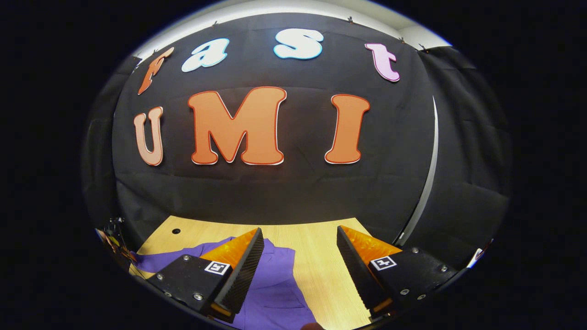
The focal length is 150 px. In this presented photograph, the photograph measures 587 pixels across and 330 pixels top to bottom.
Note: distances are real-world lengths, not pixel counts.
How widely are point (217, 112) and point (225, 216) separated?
0.53 meters

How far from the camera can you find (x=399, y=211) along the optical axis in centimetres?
68.9

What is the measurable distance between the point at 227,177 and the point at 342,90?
0.56 meters

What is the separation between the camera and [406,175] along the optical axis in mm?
613

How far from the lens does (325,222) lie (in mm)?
739

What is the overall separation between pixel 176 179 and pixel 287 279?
2.072 feet

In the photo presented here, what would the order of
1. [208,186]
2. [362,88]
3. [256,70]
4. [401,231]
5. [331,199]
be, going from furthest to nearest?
[401,231] → [331,199] → [208,186] → [362,88] → [256,70]

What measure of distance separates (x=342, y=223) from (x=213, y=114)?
32.65 inches

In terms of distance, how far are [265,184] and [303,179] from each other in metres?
0.15

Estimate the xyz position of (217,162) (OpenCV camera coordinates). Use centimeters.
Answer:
(-28.5, -2.8, 49.2)

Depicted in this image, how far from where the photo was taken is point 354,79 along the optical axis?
421 mm

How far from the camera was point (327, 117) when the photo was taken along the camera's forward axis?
1.557ft

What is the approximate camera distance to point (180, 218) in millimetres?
622

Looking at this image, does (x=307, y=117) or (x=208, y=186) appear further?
(x=208, y=186)

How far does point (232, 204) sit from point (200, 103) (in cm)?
48.6

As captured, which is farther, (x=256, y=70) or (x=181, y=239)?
(x=181, y=239)

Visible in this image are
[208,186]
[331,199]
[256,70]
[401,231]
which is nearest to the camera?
[256,70]

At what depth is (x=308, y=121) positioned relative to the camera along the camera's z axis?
47.3cm

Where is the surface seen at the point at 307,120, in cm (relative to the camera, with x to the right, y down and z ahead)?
(4.6, -18.9, 47.1)

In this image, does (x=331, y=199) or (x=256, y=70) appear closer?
(x=256, y=70)

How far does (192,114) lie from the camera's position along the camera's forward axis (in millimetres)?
397

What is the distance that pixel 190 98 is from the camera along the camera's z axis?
37.0 cm

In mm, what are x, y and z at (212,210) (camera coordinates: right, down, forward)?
(-390, 222, 601)
